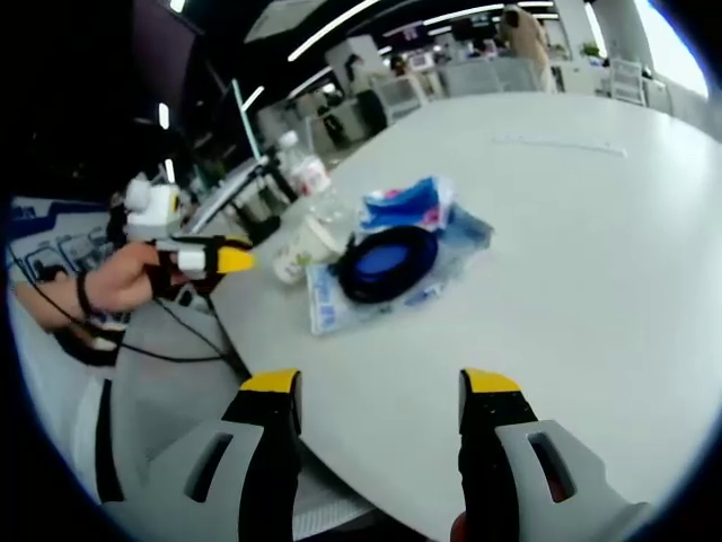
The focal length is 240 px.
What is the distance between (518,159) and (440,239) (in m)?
0.232

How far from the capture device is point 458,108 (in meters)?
0.674

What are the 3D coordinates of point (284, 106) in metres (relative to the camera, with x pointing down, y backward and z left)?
(-3.100, -3.725, 1.694)

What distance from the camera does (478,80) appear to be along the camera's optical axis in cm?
76.2

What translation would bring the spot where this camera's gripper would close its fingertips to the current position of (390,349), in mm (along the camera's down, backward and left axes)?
(19, -75, -6)

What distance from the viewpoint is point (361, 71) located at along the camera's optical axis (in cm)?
258.8

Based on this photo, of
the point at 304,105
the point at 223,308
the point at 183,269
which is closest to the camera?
the point at 183,269

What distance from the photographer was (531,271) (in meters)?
0.188

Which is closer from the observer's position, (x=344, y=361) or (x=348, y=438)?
(x=348, y=438)

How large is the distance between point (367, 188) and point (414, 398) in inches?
15.64

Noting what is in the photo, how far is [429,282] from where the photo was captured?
0.224m

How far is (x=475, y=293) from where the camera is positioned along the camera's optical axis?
20.3cm

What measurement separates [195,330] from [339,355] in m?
0.299

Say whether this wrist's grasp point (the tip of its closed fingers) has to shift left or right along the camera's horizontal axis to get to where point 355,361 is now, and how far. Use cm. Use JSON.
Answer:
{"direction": "left", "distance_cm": 2.6}

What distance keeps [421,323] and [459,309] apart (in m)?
0.036

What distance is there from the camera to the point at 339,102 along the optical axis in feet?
11.602

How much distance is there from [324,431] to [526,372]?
0.557 feet

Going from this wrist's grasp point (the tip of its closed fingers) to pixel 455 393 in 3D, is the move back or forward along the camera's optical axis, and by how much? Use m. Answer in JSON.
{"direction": "forward", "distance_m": 0.024}

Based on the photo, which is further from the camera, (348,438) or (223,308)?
(223,308)

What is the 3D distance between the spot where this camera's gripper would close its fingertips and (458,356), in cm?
7.4

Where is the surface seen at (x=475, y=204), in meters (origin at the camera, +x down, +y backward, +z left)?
(-0.079, -0.287, -0.136)

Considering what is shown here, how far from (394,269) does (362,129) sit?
3.888 metres

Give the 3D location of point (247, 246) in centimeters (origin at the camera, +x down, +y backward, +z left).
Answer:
(-2.7, -31.6, 18.0)

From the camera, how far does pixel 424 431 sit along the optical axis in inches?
5.50

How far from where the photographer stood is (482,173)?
0.332 m

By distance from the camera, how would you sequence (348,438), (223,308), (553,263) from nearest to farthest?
(348,438)
(553,263)
(223,308)

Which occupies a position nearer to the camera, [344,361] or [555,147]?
[344,361]
